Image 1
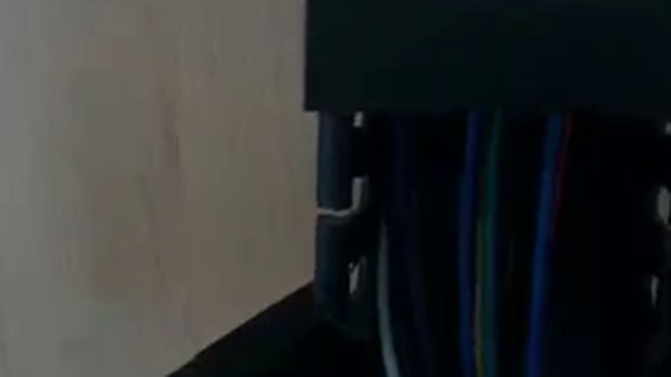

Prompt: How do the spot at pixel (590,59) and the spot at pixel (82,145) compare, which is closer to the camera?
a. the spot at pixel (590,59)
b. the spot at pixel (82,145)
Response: a

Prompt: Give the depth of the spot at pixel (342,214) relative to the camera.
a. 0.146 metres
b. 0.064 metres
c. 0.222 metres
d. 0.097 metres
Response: d

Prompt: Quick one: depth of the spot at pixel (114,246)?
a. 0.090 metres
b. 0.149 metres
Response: b

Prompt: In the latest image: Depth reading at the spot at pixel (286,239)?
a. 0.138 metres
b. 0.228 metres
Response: a

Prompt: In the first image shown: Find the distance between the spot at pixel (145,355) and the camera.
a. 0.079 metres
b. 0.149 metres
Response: b

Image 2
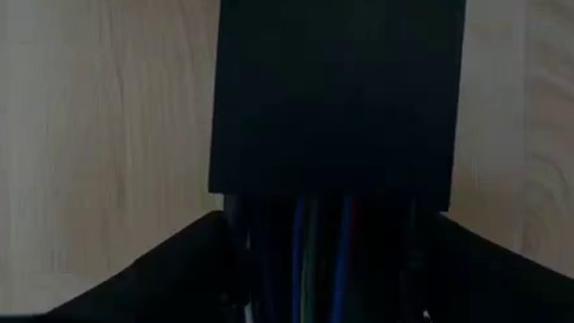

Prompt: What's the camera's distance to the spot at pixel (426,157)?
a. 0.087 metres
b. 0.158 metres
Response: a

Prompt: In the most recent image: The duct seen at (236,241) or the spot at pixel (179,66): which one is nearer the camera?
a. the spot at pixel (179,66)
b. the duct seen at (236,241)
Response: b

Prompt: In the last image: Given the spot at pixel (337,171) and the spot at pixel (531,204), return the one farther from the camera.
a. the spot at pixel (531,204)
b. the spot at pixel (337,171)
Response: a

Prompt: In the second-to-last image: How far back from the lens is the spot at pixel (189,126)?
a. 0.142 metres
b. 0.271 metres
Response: a

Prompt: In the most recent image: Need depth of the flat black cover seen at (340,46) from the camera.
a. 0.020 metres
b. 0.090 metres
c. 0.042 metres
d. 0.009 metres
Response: b

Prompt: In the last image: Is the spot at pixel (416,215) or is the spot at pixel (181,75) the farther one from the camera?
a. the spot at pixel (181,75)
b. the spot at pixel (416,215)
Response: a

